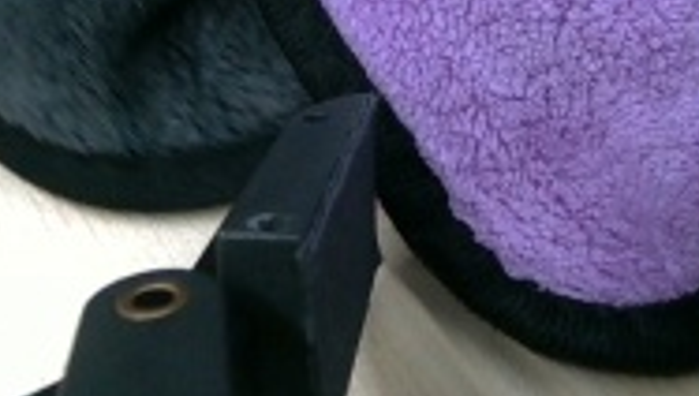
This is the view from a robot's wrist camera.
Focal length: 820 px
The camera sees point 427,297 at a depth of 0.110 m.
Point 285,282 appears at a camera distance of 0.067 m.
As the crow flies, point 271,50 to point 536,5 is 0.042 m.
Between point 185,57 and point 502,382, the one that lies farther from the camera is point 185,57.
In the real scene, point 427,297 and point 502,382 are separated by 0.015 m, point to point.
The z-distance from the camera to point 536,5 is 0.102 m.
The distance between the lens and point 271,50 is 0.123 m.
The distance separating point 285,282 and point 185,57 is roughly 0.069 m.
